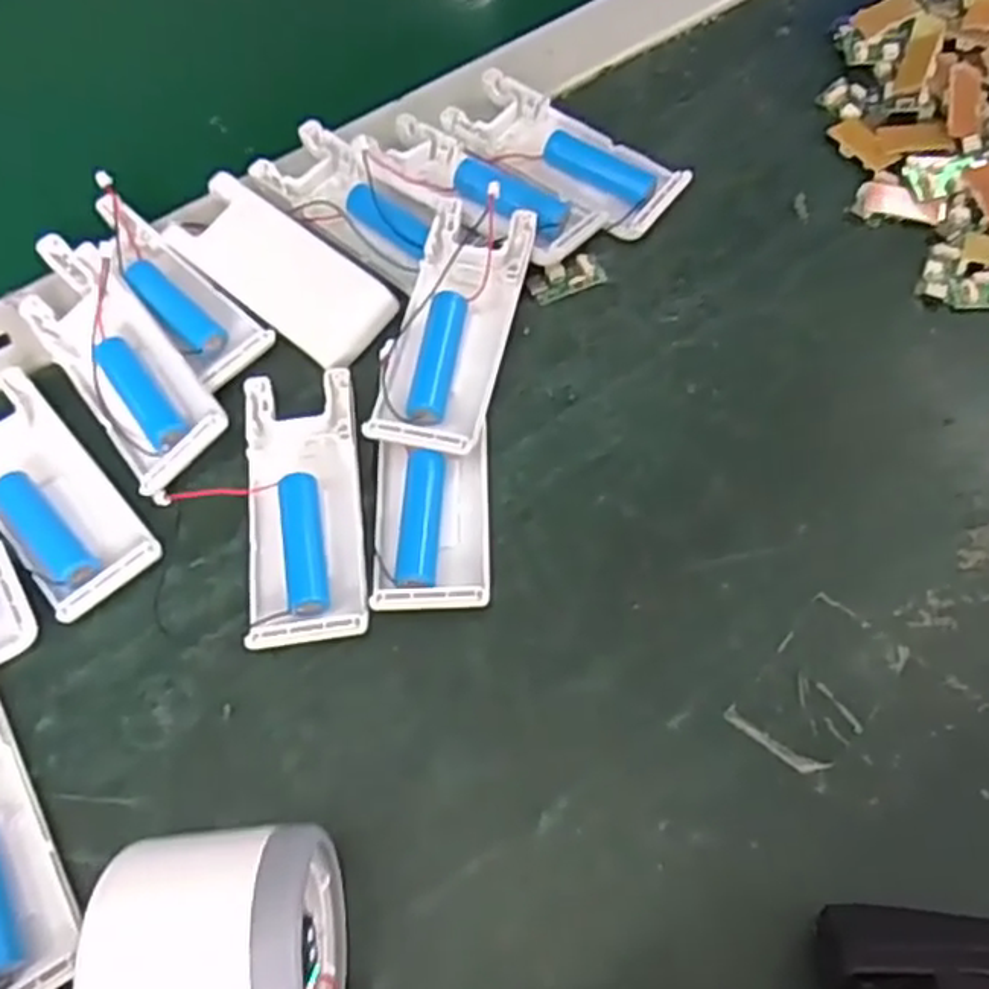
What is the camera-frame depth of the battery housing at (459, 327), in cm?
34.7
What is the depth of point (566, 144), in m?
0.395
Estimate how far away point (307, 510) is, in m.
0.322
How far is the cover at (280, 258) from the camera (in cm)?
37.1
